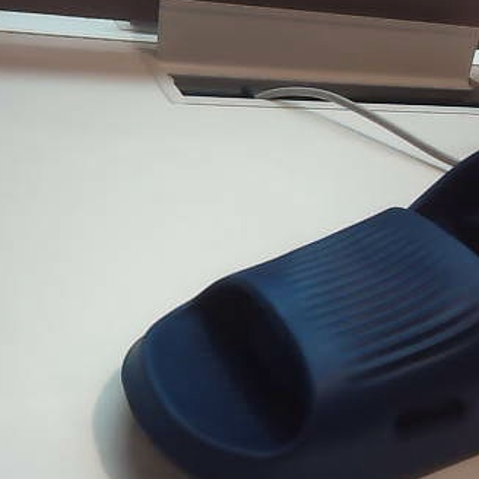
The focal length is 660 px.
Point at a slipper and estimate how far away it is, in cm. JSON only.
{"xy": [473, 317], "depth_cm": 24.8}
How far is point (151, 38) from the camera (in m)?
0.663
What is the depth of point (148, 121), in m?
0.517
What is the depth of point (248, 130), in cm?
53.5
